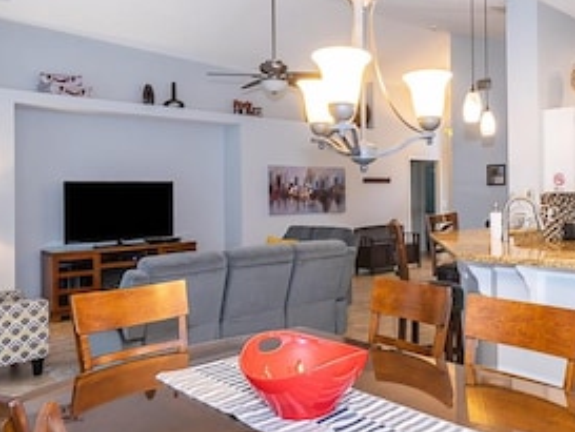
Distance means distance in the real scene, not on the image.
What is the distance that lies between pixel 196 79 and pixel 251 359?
7.01m

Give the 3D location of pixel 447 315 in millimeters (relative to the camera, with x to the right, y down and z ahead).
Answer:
(570, 348, 2174)

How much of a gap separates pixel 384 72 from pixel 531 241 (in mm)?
4585

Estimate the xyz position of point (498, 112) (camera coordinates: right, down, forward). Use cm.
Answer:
(251, -122, 720)

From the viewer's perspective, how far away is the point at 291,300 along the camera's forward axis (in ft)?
16.3

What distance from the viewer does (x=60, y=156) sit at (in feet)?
24.9

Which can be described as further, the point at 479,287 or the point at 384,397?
the point at 479,287

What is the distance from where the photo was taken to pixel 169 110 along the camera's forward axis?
786cm

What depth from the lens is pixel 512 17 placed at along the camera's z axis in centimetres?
497

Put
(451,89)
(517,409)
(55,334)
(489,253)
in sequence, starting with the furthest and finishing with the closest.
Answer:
(451,89) > (55,334) > (489,253) > (517,409)

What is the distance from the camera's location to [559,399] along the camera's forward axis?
1.60 metres

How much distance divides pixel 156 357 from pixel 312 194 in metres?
7.13

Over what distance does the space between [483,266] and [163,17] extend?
488cm

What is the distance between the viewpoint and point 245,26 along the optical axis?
7.38 m

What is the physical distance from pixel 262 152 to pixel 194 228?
135 centimetres

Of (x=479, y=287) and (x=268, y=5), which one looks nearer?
(x=479, y=287)

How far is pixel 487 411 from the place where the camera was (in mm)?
1543

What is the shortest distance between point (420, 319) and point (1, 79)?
20.0 feet

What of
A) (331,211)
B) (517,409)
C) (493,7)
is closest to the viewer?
(517,409)

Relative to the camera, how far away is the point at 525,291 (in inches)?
123

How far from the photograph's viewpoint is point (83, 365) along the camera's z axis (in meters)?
2.29

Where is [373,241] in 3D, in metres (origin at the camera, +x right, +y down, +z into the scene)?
(1.38, 0.39, 9.74)

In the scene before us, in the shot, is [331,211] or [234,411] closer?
[234,411]
